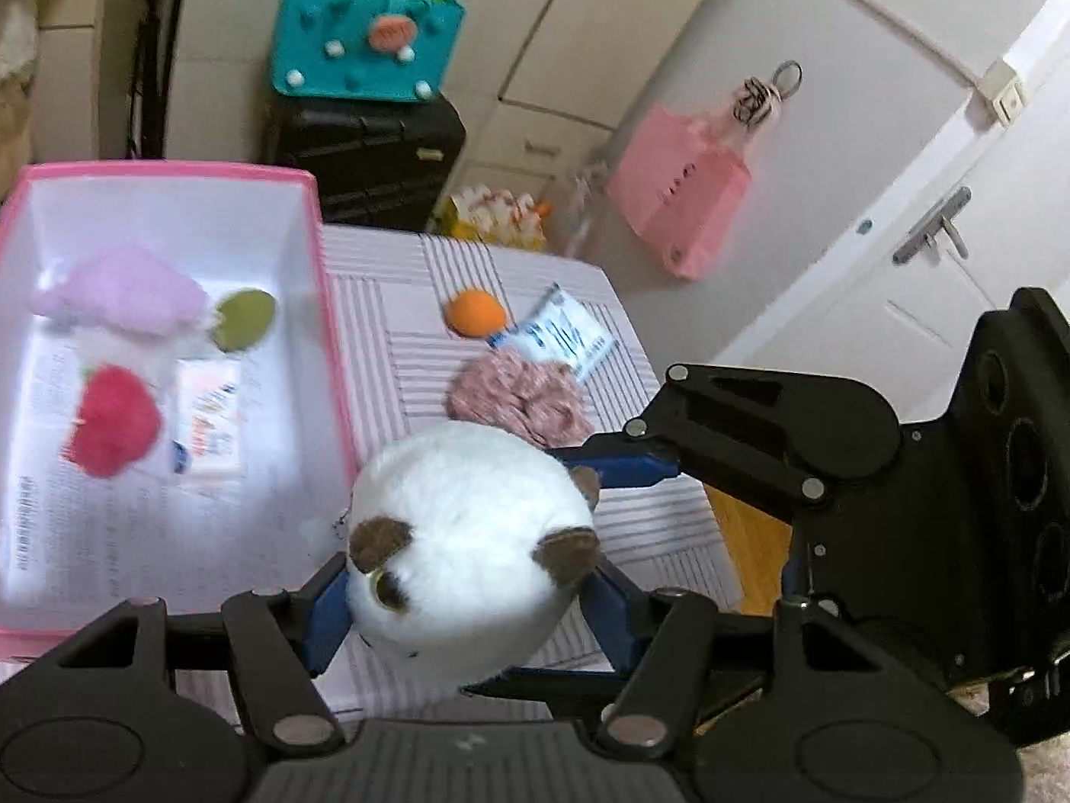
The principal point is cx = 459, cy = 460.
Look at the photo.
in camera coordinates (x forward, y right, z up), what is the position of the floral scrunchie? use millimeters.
(411, 38, 24)
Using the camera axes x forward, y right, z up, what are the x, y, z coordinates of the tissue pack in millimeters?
(310, -153, 4)
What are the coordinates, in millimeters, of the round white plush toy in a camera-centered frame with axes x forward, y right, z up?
(122, 1, -25)
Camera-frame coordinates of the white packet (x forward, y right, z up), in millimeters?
(487, 82, 84)
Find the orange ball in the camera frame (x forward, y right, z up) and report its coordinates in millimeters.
(445, 9, 95)
